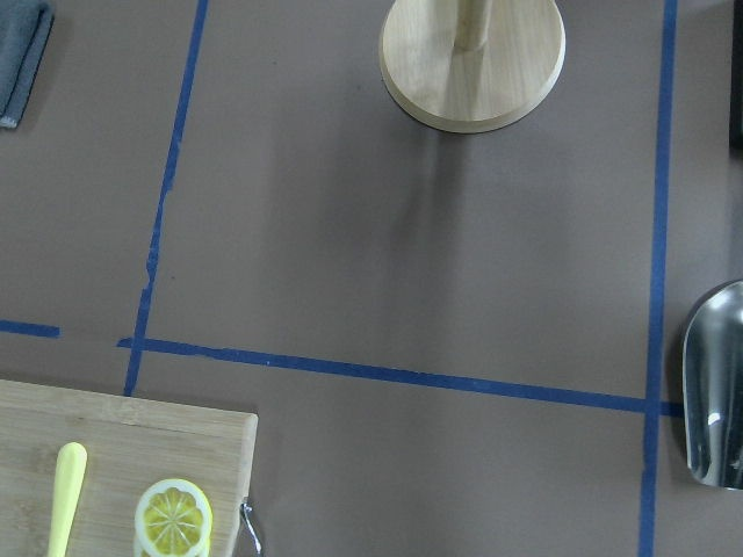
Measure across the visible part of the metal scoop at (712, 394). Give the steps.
Physical size ≈ 13.3 cm
Opposite edges: (712, 291), (712, 485)
Apparent size = 485 - 291 = 194 px
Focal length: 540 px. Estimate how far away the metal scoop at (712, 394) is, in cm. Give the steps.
Depth = focal length · physical size / apparent size = 540 · 13.3 / 194 = 37.0 cm
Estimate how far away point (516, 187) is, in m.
0.43
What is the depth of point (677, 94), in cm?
42.4
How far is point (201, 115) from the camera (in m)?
0.47
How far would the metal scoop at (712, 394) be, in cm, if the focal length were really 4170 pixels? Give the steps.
Depth = focal length · physical size / apparent size = 4170 · 13.3 / 194 = 285.9 cm
